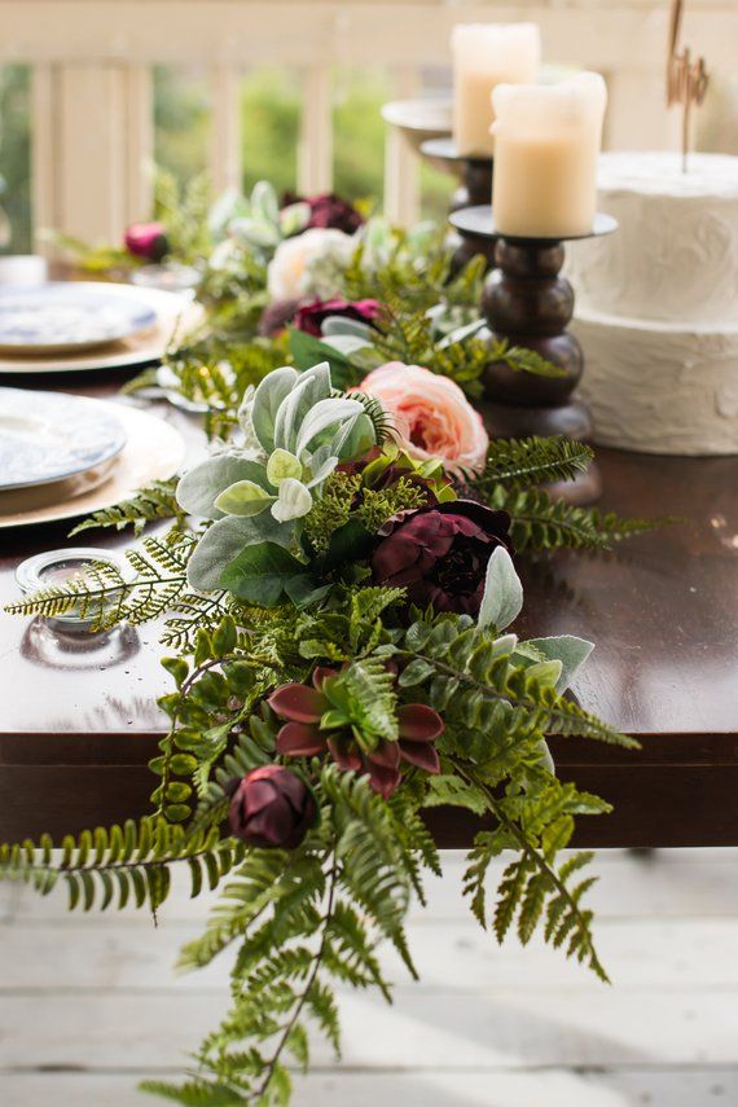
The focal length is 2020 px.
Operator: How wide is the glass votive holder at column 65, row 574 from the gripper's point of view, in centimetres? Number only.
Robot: 5.6
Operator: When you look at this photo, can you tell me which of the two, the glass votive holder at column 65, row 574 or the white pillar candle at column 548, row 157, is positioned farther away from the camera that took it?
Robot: white pillar candle
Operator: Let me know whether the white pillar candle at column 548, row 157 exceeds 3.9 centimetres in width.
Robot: yep
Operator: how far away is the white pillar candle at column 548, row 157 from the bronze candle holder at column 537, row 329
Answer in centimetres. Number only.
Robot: 10.7
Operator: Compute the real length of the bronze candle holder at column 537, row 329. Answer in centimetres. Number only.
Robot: 19.0
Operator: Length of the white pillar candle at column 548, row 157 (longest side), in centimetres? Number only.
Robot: 9.7
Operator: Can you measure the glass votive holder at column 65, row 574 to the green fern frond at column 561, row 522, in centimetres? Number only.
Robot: 27.7
